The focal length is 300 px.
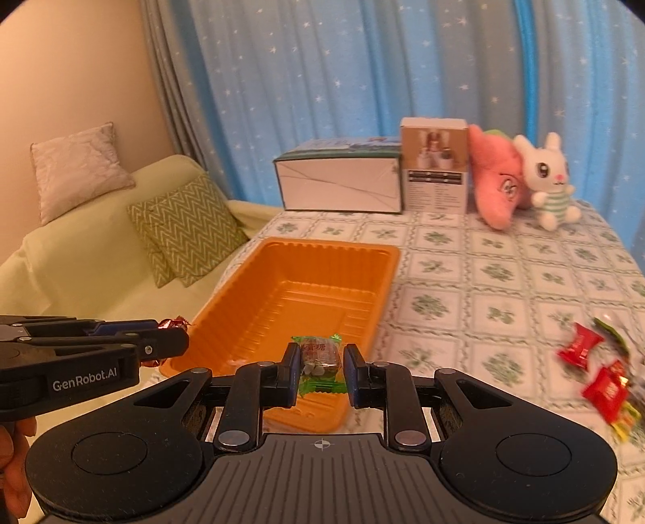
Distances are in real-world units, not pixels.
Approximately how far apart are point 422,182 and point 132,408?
2.002 feet

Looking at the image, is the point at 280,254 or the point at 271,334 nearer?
the point at 271,334

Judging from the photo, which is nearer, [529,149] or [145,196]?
[529,149]

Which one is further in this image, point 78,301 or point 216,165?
point 216,165

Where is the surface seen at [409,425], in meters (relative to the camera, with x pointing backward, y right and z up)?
(-0.062, 0.020, -0.034)

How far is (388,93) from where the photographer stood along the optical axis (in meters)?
0.797

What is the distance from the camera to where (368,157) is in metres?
0.558

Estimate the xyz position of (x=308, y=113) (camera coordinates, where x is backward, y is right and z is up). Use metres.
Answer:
(-0.954, -0.046, 0.585)

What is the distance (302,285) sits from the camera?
475 mm

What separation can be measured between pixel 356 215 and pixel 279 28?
0.778 m

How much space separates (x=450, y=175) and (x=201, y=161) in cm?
128.2

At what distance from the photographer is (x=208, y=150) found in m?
1.314

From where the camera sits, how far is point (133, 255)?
1122 mm

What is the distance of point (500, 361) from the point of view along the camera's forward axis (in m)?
0.300

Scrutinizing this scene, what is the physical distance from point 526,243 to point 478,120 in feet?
1.326

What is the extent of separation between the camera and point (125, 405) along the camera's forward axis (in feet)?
0.199

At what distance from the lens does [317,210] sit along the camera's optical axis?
0.671m

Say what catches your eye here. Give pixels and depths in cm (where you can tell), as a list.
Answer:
- loose snacks [607, 395]
- green wrapper [319, 357]: 13.5 cm
